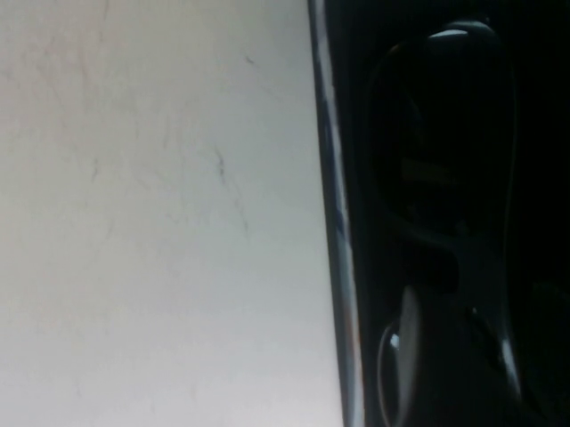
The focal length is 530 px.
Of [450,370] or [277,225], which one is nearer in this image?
[450,370]

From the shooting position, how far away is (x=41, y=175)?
180mm

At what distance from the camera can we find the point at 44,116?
0.176 meters

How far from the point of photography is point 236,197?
0.598 ft

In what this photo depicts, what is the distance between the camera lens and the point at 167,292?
18.9 centimetres

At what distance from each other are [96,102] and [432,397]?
14.3 cm

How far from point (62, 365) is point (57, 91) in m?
0.096

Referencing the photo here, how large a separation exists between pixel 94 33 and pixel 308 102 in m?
0.071

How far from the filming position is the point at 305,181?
18.2cm

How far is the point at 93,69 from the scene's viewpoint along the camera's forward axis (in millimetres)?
173

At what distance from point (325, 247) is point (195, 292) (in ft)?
0.159

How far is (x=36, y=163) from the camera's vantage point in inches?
7.04

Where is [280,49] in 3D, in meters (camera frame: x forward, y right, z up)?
(0.173, 0.001, 0.055)

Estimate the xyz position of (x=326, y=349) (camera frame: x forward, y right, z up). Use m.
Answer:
(0.196, 0.018, -0.047)

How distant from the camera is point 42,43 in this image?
0.171 meters
